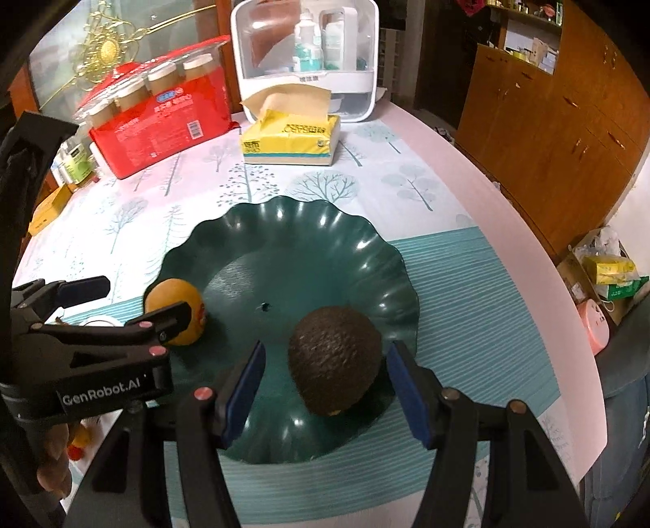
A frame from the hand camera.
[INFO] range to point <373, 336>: 139 mm.
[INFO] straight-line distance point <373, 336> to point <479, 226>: 234 mm.
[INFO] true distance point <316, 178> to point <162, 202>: 236 mm.
